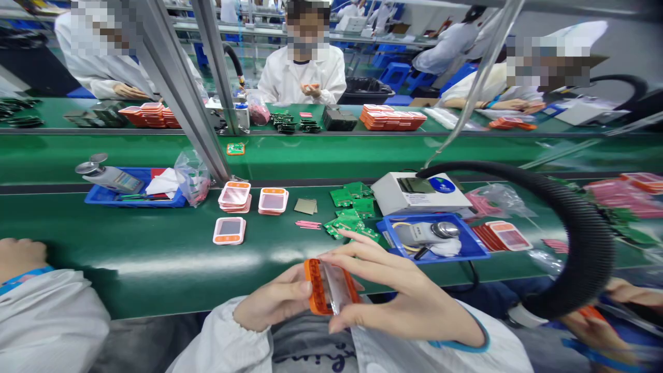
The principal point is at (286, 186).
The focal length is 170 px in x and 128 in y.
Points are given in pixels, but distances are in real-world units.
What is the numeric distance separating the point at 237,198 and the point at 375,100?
1.467 m

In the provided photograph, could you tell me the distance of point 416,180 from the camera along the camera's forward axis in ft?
1.368

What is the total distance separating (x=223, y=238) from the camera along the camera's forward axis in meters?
0.372

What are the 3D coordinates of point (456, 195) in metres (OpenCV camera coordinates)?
(0.419, 0.028, 0.407)

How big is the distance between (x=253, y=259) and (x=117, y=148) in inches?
33.56

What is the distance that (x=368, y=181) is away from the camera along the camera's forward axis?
546 millimetres

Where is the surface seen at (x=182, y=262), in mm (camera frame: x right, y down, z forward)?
(-228, 220, 366)

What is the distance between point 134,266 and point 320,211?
0.454 m

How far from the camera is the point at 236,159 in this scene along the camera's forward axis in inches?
34.25

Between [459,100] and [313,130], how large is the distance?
0.976m

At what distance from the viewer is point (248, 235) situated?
16.36 inches

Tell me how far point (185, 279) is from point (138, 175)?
15.21 inches

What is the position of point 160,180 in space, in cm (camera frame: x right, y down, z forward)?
(-32.7, -2.3, 43.3)

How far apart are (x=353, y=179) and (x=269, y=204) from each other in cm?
32.3

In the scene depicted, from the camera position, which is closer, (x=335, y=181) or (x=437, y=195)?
(x=437, y=195)

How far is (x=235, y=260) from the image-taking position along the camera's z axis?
14.65 inches

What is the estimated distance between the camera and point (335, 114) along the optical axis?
71.4 cm

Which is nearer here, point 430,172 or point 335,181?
point 430,172

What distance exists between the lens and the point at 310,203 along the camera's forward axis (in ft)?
1.556

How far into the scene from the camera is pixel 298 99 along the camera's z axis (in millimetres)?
1031
